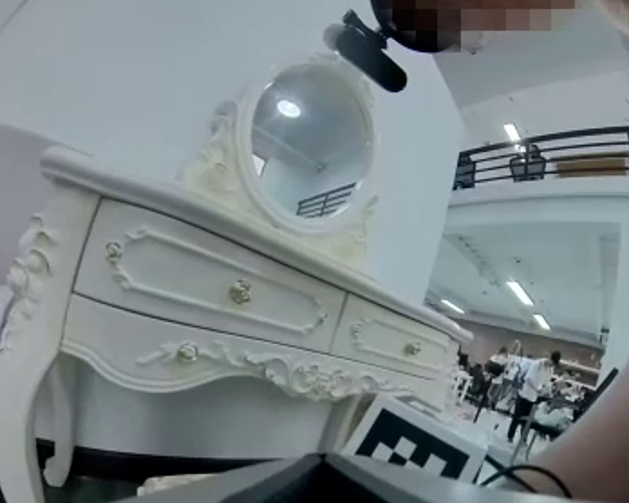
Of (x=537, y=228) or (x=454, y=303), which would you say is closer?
(x=537, y=228)

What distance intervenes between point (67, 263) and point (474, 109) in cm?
568.3

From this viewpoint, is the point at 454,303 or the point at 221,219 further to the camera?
the point at 454,303

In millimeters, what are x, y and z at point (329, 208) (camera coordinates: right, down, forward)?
(54, -152, 989)

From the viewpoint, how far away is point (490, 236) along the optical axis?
348.1 centimetres

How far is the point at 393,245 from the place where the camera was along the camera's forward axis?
1117 millimetres

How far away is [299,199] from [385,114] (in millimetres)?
547

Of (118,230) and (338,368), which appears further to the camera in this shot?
(338,368)

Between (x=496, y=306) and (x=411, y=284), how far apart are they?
5008mm

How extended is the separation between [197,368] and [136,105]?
0.729 metres

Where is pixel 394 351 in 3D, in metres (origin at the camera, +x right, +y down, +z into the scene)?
(0.173, 0.208, 0.535)

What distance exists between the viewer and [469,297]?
16.043ft

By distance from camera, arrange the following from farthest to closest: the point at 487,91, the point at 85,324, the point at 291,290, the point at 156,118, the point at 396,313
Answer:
the point at 487,91 → the point at 156,118 → the point at 396,313 → the point at 291,290 → the point at 85,324

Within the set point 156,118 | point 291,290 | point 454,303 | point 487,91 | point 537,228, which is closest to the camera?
point 291,290

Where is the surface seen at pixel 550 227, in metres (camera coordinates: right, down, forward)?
(2.599, -0.407, 2.547)

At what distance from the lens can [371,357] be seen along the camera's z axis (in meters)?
0.507

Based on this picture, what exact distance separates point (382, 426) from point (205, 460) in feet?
2.916

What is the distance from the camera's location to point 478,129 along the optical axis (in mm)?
4495

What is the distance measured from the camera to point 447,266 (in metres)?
4.693

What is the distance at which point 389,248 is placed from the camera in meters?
1.105

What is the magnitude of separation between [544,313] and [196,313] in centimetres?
679.7

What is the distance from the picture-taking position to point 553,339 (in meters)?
4.889

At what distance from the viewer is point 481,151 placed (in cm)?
371.7
